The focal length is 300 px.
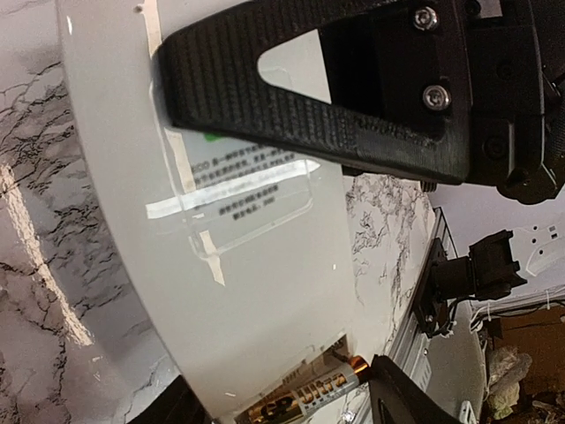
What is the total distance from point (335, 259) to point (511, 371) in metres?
2.096

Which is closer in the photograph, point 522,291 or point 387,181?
point 387,181

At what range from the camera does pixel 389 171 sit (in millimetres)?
68

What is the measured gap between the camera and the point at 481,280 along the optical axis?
0.347 m

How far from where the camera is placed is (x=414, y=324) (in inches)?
13.98

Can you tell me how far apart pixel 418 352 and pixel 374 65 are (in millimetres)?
380

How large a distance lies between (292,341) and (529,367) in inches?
86.79

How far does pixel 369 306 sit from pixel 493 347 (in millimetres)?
2202

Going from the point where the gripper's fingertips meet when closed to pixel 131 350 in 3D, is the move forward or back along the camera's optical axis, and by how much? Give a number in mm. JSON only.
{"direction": "forward", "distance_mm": 32}

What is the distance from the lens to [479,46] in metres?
0.065

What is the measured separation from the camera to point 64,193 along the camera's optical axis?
0.122m

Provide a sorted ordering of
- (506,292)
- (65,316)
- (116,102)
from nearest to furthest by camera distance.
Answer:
(116,102)
(65,316)
(506,292)

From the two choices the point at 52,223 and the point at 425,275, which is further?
the point at 425,275

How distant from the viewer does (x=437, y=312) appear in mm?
384

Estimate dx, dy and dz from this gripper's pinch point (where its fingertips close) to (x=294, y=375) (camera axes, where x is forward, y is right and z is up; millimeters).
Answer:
(-15, 1, 7)

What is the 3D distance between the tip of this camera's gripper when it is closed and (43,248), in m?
0.124

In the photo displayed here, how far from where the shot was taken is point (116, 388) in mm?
113

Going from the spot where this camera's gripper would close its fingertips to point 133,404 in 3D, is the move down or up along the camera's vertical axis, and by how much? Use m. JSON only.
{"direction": "down", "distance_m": 0.040}

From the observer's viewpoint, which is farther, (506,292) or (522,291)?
(522,291)

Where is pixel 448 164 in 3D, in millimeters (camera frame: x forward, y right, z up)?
(69, 42, 14)

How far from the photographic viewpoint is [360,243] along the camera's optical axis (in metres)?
0.304

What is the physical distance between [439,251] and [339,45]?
48.9 cm

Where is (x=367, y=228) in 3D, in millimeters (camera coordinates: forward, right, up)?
(324, 89, -11)

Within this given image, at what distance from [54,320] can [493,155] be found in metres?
0.182

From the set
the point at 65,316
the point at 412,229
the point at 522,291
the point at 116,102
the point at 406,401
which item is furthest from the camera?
the point at 522,291

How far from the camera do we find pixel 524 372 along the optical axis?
1.313 meters

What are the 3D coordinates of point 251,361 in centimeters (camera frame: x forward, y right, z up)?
(6.6, -0.9, -3.5)
